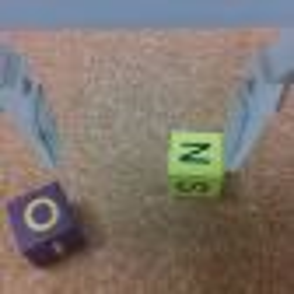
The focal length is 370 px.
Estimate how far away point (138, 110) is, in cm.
31.0
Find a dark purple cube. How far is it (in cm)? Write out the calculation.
Location: (47, 229)
Edges: (29, 194), (60, 257)
Size in pixels = √((60 - 29)² + (257 - 194)²) = 70 px
Real size ≈ 4.4 cm
Depth = focal length × real size / size in pixels = 370 × 4.4 / 70 = 23.3 cm
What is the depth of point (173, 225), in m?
0.252
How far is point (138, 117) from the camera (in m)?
0.306
